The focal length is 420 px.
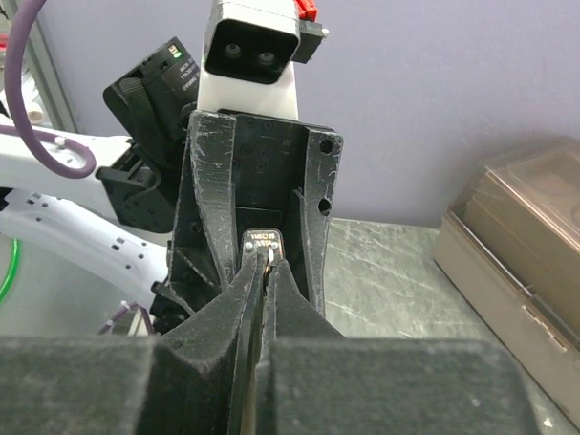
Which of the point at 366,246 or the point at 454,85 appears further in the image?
the point at 366,246

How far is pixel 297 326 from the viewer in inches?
3.33

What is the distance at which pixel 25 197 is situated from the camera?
443 mm

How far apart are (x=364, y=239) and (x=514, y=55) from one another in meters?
0.354

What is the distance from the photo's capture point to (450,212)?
62.7 centimetres

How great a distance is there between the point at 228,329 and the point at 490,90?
2.062 ft

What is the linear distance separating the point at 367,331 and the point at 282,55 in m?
0.486

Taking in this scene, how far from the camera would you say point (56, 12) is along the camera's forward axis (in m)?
0.553

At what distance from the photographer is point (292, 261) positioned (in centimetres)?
21.8

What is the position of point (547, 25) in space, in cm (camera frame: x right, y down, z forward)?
(32.7, -24.5, 52.7)

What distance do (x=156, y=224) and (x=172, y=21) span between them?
34.1 cm

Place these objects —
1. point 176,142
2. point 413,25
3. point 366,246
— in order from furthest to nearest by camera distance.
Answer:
point 366,246
point 413,25
point 176,142

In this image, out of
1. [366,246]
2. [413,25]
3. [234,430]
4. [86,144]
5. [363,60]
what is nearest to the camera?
[234,430]

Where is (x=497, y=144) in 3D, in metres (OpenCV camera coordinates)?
(0.330, -0.116, 0.662)

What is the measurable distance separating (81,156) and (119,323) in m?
0.309

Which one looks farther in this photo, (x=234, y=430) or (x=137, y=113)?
(x=137, y=113)

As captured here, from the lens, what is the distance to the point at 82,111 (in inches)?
26.15

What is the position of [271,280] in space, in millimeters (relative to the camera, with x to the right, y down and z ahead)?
(-5, 18, 119)

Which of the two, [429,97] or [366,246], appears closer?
[429,97]

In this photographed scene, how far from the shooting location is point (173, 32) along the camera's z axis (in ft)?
1.839

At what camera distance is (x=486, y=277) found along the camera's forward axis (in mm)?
587

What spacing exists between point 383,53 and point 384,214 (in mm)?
320

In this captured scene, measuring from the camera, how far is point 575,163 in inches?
22.53
